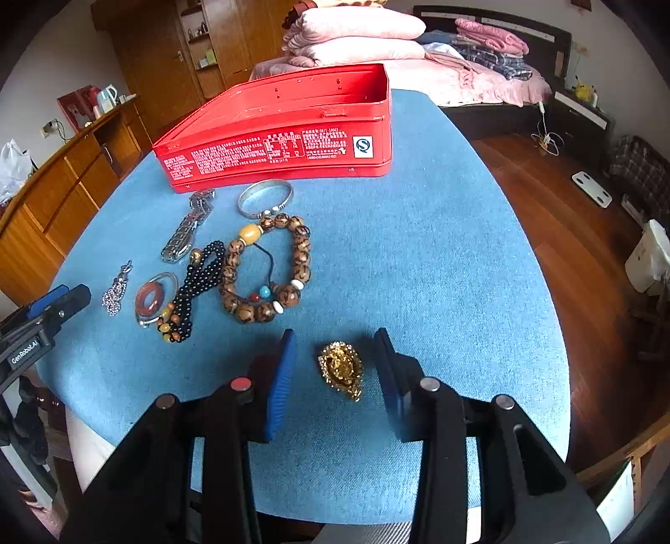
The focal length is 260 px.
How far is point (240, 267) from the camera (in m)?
0.169
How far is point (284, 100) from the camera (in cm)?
34.8
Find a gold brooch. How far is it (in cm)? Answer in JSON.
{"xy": [341, 368], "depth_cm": 11.8}
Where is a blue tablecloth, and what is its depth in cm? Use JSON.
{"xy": [419, 259], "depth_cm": 15.5}
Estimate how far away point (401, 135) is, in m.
0.257
